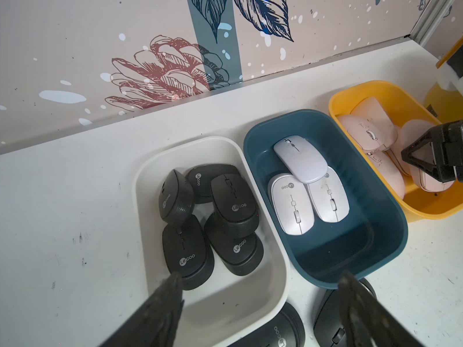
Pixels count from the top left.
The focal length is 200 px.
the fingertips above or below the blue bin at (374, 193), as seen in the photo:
below
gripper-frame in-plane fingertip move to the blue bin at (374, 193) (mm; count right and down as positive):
(172, 73)
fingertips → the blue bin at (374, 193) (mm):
262
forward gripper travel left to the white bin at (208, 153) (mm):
245
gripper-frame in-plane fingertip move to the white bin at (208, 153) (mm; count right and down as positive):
(-85, 38)
